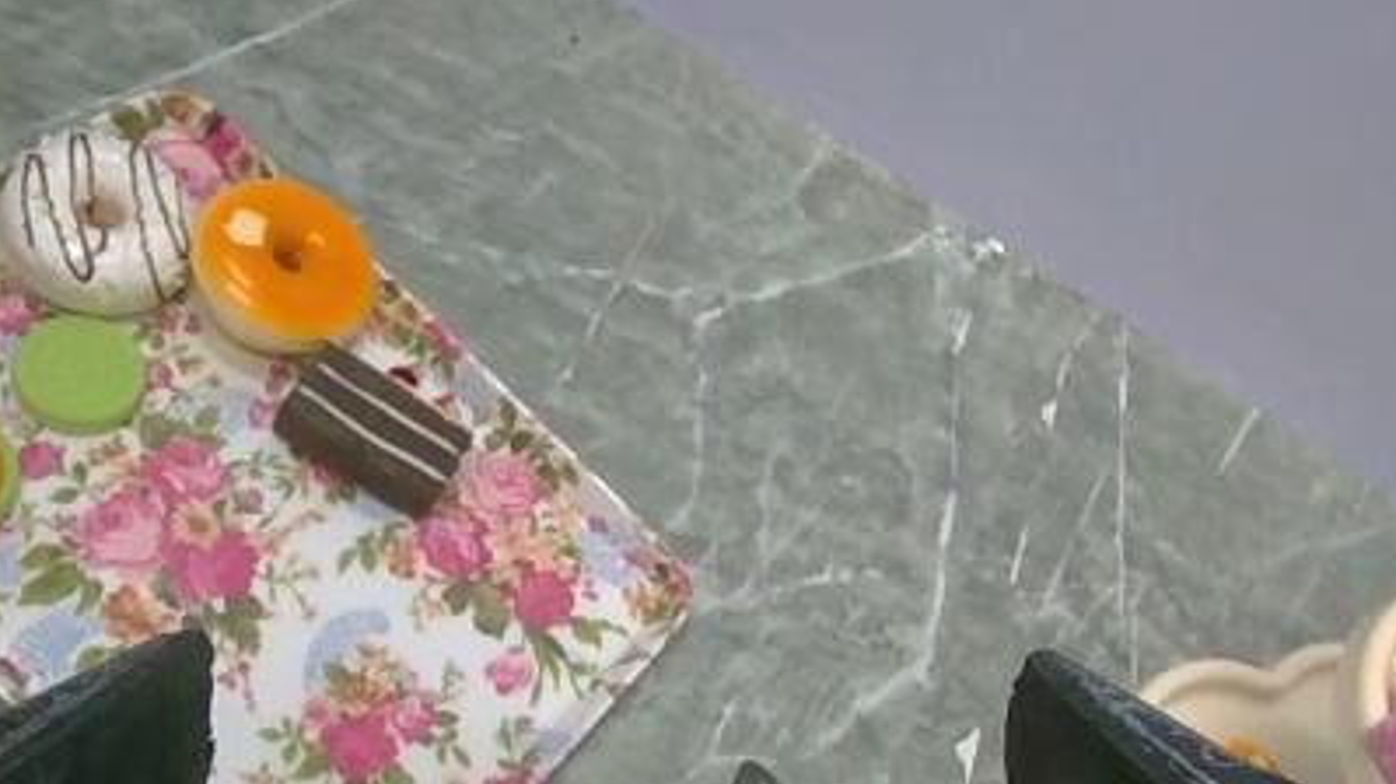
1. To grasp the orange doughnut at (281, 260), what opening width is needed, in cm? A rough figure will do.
Roughly 7 centimetres.
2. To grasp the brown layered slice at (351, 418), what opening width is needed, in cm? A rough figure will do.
Roughly 4 centimetres.
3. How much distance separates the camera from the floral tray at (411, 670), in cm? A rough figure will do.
Roughly 49 centimetres.
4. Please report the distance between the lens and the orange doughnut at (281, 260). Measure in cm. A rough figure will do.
Roughly 52 centimetres.
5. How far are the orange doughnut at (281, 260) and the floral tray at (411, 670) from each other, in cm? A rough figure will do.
Roughly 16 centimetres.
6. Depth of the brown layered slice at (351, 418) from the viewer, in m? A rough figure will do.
Roughly 0.49 metres.
